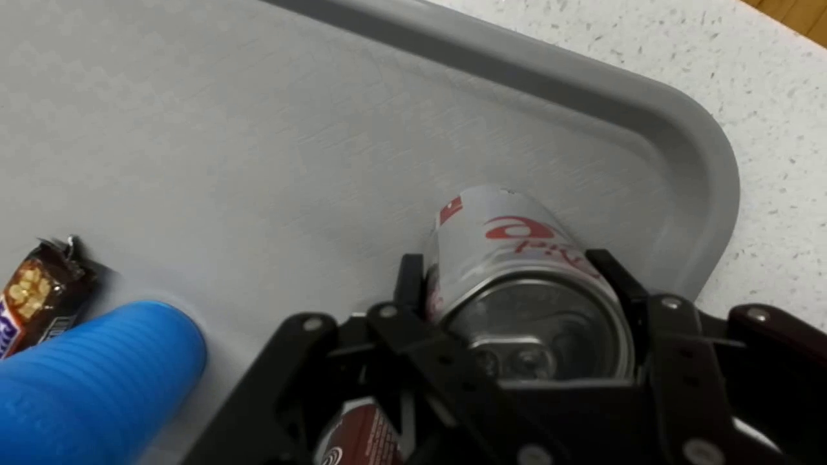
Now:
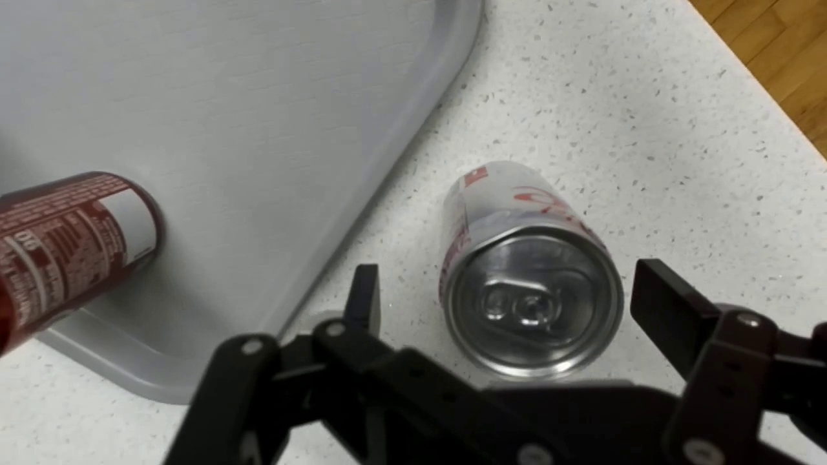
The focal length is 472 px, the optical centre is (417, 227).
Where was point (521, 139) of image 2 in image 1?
[781, 285]
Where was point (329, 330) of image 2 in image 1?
on the gripper
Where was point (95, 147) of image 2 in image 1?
hidden
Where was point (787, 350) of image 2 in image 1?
on the gripper
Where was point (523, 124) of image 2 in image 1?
[780, 271]
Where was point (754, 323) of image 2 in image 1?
on the gripper
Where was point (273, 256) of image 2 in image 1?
hidden
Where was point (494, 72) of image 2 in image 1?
[741, 232]
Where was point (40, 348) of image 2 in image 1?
out of view
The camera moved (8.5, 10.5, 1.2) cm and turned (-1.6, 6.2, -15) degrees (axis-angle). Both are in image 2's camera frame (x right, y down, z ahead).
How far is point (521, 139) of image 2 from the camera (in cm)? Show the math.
Match in image 1: (781, 285)
Lens distortion: small
Without the rotation = (781, 285) rotated by (1.6, -6.2, 15) degrees = (681, 347)
Disparity in y = 347 - 139 = 208 px
Pixels from centre = 347 - 227 = 120 px
Depth = (focal length · move down - pixels from centre · move ahead) / disparity = (472 · 10.5 - 120 · 1.2) / 208 = (4956 - 144) / 208 = 4812 / 208 = 23.1 cm
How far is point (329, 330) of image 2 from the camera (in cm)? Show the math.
Match in image 1: it moves with the camera, so can't triangulate
Estimated depth ≈ 11.2 cm
